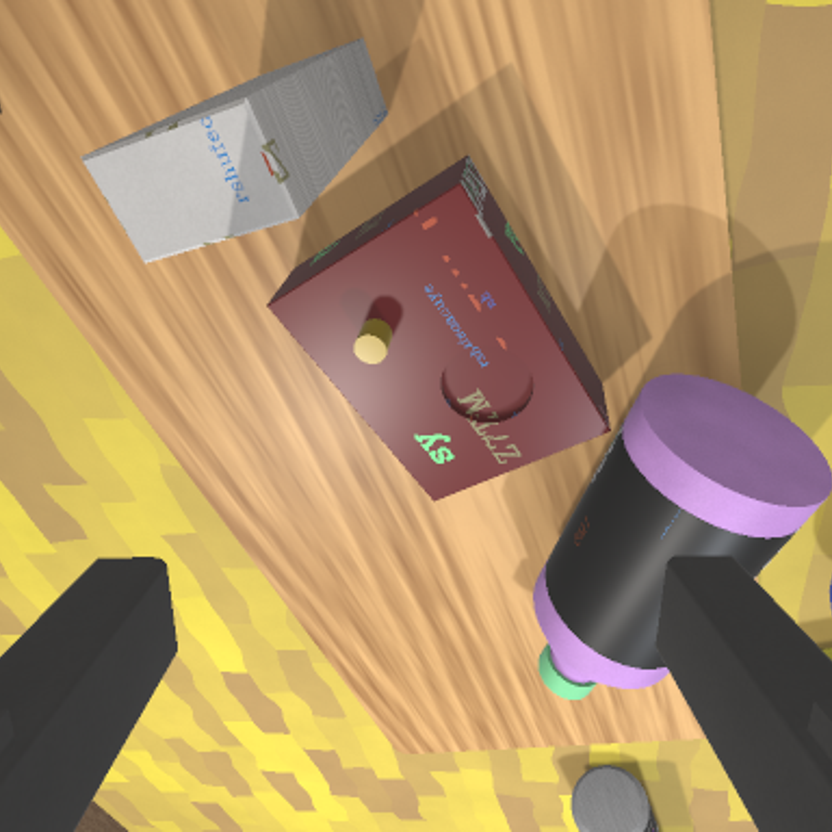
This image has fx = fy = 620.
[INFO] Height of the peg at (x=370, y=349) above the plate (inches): 0.4
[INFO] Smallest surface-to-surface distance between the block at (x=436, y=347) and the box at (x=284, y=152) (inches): 1.0
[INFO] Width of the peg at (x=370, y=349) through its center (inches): 0.4
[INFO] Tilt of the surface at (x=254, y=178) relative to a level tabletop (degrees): 0
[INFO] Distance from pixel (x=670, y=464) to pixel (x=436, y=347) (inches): 3.4
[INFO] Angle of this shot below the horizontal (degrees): 52
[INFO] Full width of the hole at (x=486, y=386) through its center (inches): 1.3
